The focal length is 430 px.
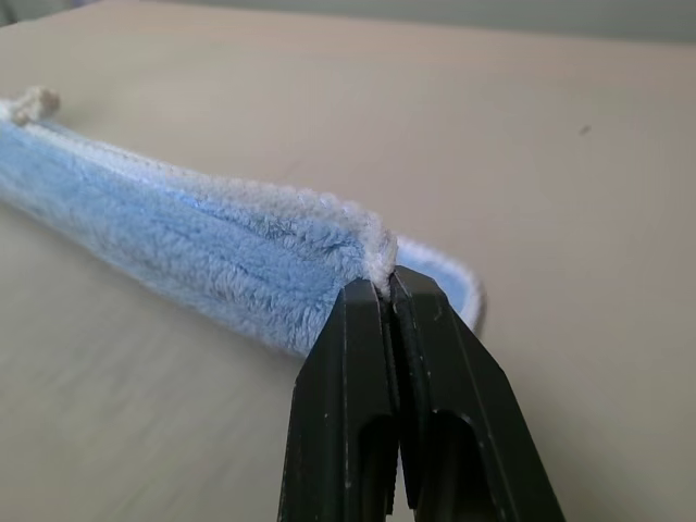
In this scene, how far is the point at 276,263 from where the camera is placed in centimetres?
11.2

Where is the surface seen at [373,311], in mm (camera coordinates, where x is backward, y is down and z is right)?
(-74, 9, 5)

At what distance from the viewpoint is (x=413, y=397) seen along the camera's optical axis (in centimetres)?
6.3

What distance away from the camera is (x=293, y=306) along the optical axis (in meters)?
0.109

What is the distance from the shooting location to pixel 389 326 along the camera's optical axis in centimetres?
7.8

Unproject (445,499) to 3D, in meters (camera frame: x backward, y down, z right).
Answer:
(-0.061, 0.034, 0.014)

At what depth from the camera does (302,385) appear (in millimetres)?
65

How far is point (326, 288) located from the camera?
0.104 meters

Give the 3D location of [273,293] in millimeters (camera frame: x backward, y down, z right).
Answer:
(-113, 9, -19)

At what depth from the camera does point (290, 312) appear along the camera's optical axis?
0.109 metres

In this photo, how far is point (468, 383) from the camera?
2.43 inches

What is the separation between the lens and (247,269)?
12.2 centimetres
